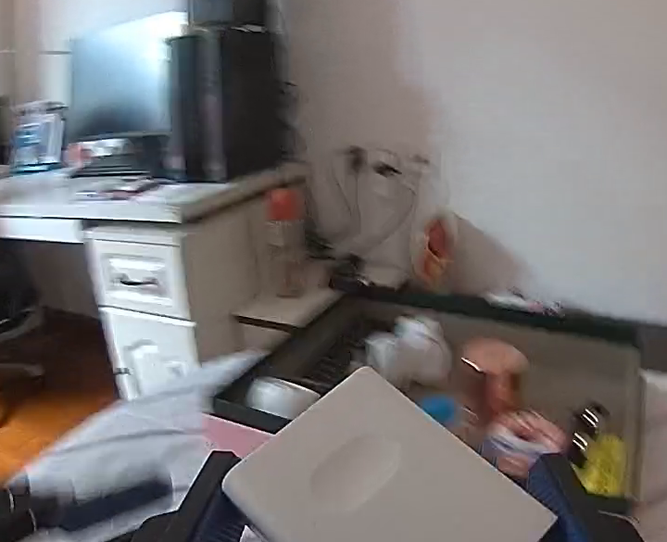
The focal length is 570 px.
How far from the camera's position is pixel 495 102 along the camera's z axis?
132.4 centimetres

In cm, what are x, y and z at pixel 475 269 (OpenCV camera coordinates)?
(37.3, -0.7, 147.7)

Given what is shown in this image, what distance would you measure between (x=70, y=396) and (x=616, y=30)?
198.5 cm

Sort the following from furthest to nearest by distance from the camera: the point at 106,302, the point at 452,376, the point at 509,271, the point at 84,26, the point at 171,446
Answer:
the point at 84,26 > the point at 509,271 > the point at 106,302 > the point at 452,376 > the point at 171,446

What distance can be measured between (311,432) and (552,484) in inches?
1.82

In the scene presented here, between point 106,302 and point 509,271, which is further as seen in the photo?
point 509,271

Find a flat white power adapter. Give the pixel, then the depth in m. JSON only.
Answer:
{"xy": [385, 510], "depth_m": 0.092}

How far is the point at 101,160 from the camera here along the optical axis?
1846 mm

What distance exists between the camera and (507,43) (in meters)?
1.266

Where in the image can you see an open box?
(627, 398)

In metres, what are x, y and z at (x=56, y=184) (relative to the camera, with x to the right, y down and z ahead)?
(-0.865, -0.281, 1.629)

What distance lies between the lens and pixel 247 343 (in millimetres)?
1389

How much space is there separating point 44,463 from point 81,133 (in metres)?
1.625

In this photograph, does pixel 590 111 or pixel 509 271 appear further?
pixel 509 271

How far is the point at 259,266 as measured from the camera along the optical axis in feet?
4.694

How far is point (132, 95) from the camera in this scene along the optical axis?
5.317ft

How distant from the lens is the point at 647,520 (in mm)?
300

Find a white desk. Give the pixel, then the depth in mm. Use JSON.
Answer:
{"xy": [136, 205], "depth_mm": 1200}

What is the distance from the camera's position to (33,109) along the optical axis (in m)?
2.039

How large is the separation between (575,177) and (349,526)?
1.360 m
